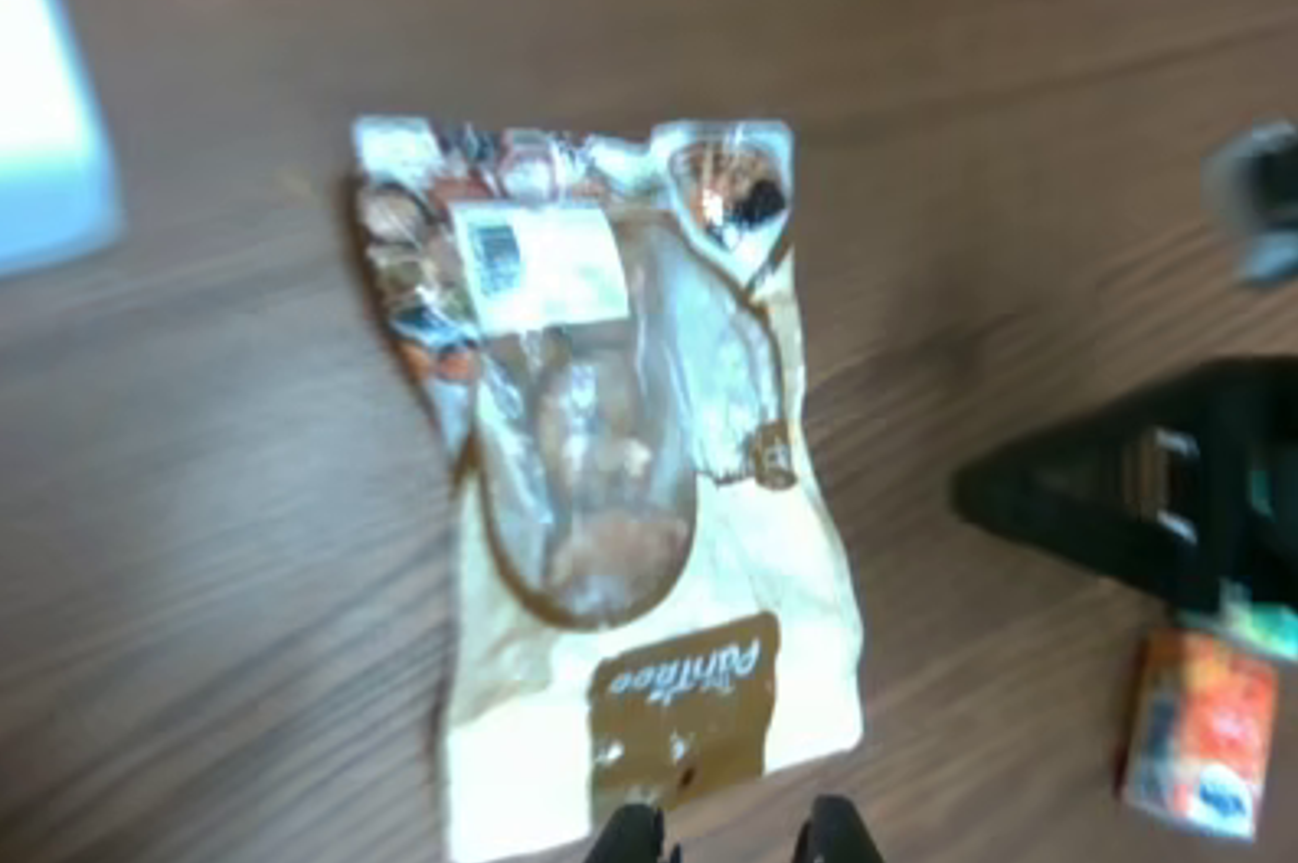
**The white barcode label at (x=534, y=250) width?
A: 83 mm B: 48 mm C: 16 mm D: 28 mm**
B

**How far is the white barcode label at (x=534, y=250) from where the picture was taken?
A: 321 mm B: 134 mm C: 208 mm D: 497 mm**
A

